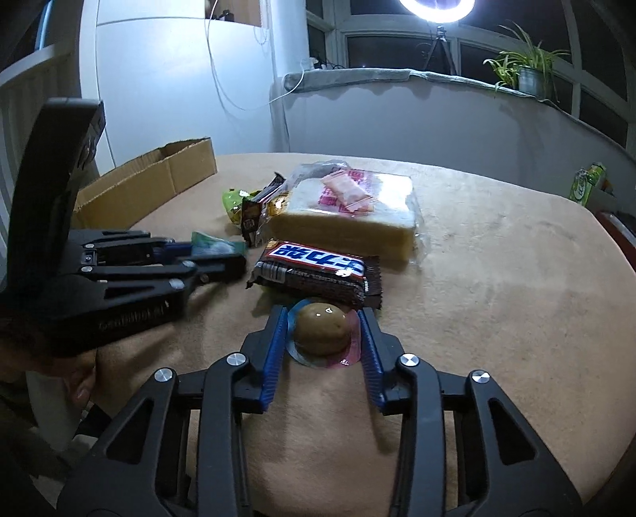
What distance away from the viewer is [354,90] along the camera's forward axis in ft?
2.138

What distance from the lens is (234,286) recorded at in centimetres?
15.7

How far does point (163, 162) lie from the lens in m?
0.272

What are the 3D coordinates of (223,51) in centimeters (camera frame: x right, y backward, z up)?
(-26.0, -46.7, 54.6)

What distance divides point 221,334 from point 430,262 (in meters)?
0.147

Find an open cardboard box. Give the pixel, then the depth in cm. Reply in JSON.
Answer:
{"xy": [158, 174], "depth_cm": 27.2}

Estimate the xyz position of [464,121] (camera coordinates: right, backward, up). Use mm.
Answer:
(442, -567, 392)

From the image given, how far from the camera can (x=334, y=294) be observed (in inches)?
5.14

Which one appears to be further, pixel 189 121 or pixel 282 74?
pixel 282 74

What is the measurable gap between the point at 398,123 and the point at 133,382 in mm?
817

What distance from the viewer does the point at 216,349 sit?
118 millimetres

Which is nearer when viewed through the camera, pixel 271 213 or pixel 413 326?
pixel 413 326

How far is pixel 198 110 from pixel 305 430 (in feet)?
2.128

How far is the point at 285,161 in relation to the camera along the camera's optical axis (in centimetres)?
38.4

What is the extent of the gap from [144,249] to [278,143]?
80.2 cm

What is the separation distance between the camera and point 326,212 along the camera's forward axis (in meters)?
0.164

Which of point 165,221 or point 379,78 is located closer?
point 165,221

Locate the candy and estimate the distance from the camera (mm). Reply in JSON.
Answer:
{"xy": [210, 247], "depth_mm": 162}

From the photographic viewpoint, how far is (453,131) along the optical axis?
0.600 meters

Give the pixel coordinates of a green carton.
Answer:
(588, 185)
